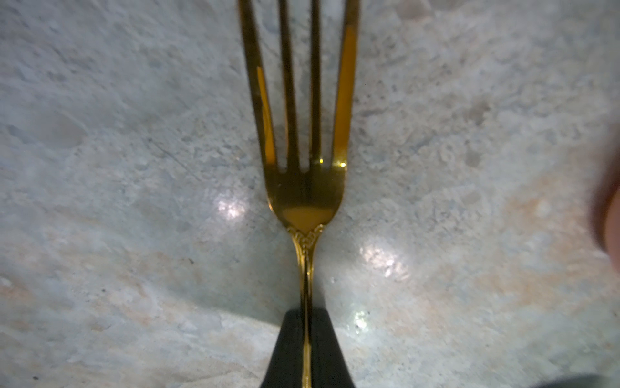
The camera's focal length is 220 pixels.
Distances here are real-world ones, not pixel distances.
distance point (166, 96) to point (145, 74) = 0.7 centimetres.
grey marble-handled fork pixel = No grey marble-handled fork in view.
